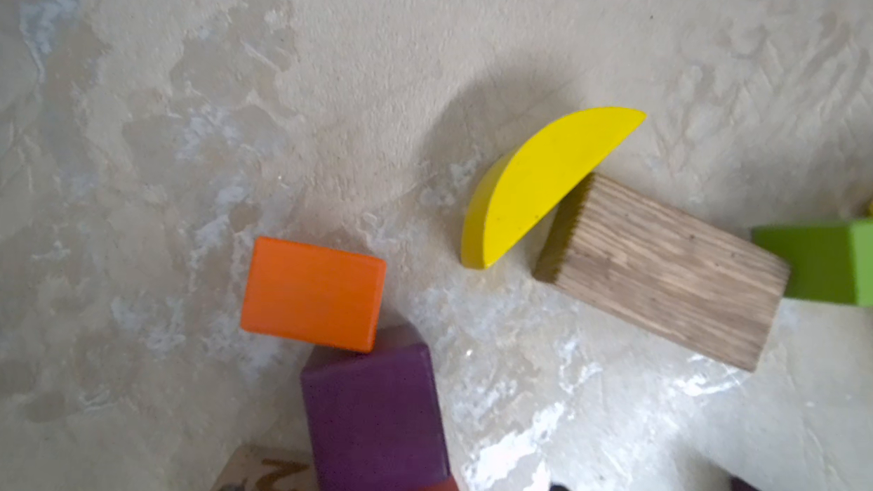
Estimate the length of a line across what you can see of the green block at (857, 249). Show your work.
True size ≈ 1.9 cm
Edges: (855, 220), (862, 305)
Size in pixels = √((862 - 855)² + (305 - 220)²) = 85 px
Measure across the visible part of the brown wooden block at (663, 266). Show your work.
True size ≈ 2.9 cm
Edges: (637, 326), (688, 213)
Size in pixels = √((688 - 637)² + (326 - 213)²) = 124 px
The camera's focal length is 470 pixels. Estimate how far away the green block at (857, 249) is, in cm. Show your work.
Depth = focal length · true size / size in pixels = 470 · 1.9 / 85 = 10.5 cm
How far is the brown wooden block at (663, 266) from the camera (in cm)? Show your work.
Depth = focal length · true size / size in pixels = 470 · 2.9 / 124 = 11.0 cm
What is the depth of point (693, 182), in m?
0.132
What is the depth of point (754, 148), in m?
0.133
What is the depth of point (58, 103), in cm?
12.0
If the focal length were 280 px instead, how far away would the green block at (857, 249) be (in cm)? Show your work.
Depth = focal length · true size / size in pixels = 280 · 1.9 / 85 = 6.3 cm
